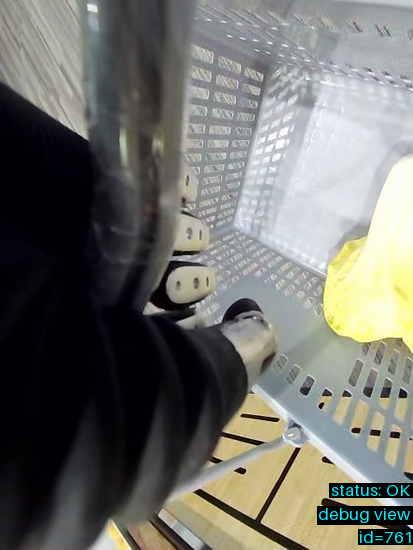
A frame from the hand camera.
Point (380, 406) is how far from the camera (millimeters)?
About 197 mm.
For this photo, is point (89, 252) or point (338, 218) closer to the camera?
Point (89, 252).
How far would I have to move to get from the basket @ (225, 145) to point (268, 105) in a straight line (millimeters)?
About 70 mm.
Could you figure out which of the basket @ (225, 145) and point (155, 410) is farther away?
The basket @ (225, 145).
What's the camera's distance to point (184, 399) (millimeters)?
About 63 mm.
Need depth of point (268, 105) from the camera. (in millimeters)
About 310 mm.
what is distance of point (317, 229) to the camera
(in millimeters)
About 329 mm.
